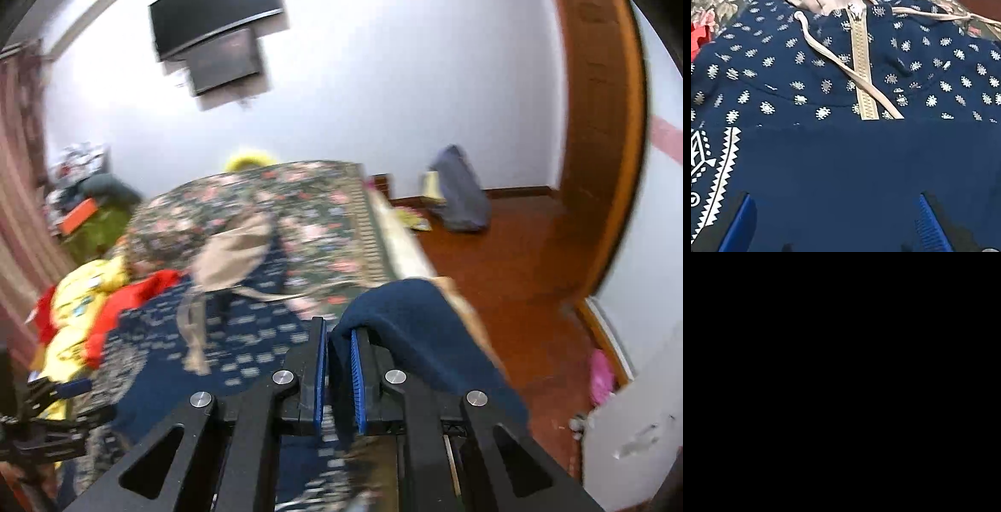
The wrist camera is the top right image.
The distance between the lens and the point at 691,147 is 21.9cm.
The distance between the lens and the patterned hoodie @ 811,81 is 25.0cm.
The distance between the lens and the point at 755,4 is 34.3cm.
